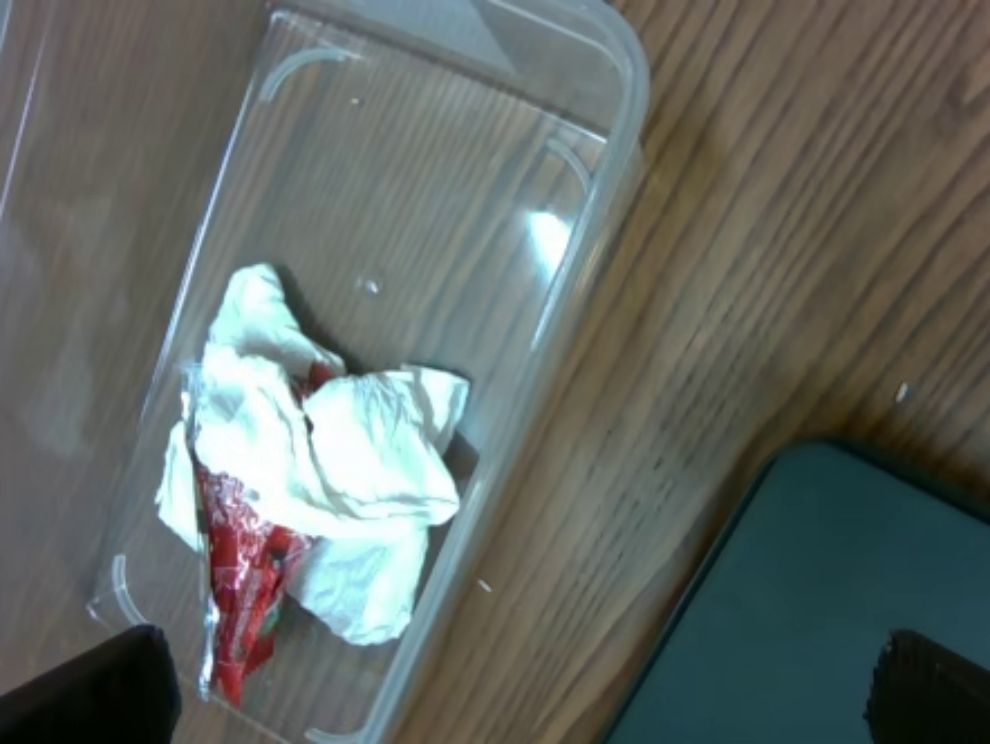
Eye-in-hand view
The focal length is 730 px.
1. Teleop check — nudging the hand 7 cm forward, would it still be short of the crumpled napkin at <337, 480>? (yes/no)
yes
2. After a 9 cm push forward along its pointing axis, is the end effector still shy of the black tray at <796, 617>? (yes/no)
yes
3. Exercise: find the lateral displacement from the fingertips to the black tray at <796, 617>. Round it.
right 10 cm
4. Left or right: where is the crumpled napkin at <337, 480> relative to the jaws?
left
